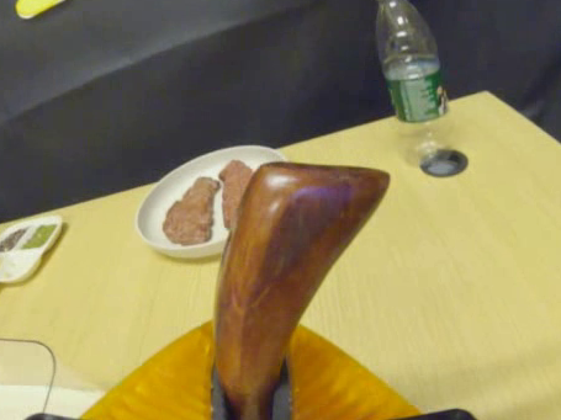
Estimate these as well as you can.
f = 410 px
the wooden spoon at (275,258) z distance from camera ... 83 mm
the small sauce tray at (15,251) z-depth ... 524 mm
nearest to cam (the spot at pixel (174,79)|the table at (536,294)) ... the table at (536,294)
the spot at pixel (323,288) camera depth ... 345 mm
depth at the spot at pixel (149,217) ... 502 mm
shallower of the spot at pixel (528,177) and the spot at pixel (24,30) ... the spot at pixel (528,177)
